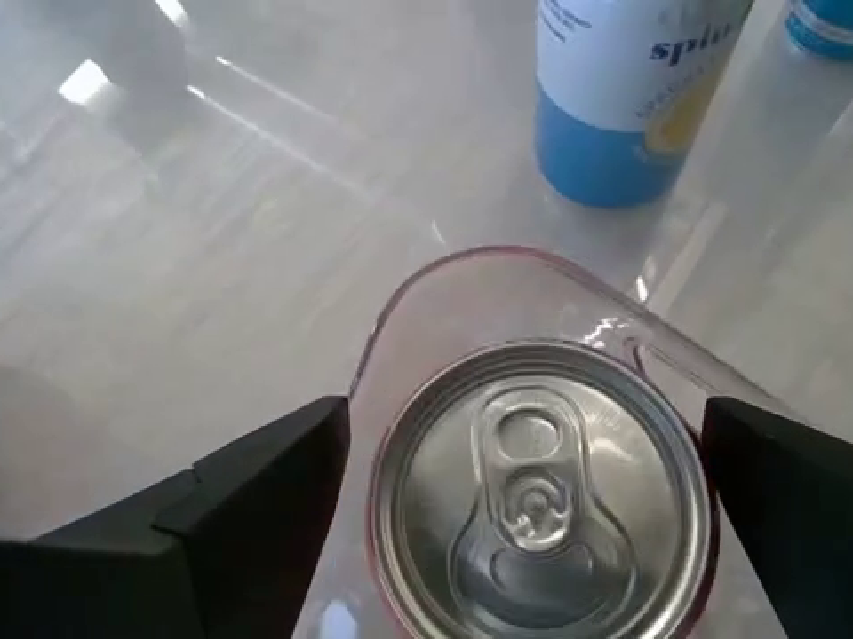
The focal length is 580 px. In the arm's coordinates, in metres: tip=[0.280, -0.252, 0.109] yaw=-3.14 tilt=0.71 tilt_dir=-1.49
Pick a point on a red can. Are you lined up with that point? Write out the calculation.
Red can: at (532, 515)
Spot straight below the gripper: (535, 424)
Offset right in the image ≈ -0.001 m
Offset up in the image ≈ -0.017 m
Image right, in the arm's axes = (cos(yaw), sin(yaw)) = (cos(-3.14), sin(-3.14)) = (-1.000, -0.002)
Image up, in the arm's axes = (-sin(yaw), cos(yaw)) = (0.002, -1.000)
Move = offset right × image right + offset up × image up = -0.001 × (-1.000, -0.002) + (-0.017) × (0.002, -1.000) = (0.001, 0.017) m
Goal = tip + move = (0.280, -0.252) + (0.001, 0.017) = (0.281, -0.235) m
Length of the move = √(0.001² + 0.017²) = 0.017 m
Lined up (within 0.02 m)? 0.017 < 0.02, so yes
